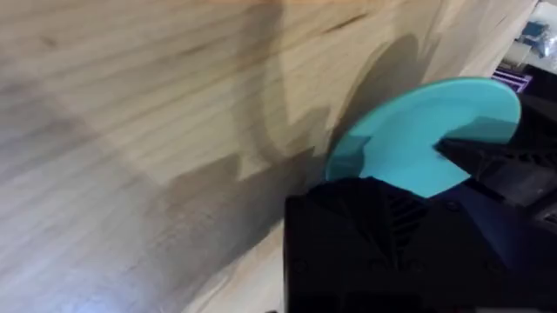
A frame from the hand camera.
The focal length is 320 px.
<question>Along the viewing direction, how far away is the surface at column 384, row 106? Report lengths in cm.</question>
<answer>16.6 centimetres</answer>
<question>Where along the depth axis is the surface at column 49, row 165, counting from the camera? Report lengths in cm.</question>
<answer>6.3 centimetres</answer>
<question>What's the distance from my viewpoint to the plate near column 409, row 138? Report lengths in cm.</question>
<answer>18.0 centimetres</answer>
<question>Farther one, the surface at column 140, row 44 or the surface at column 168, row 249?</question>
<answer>the surface at column 168, row 249</answer>
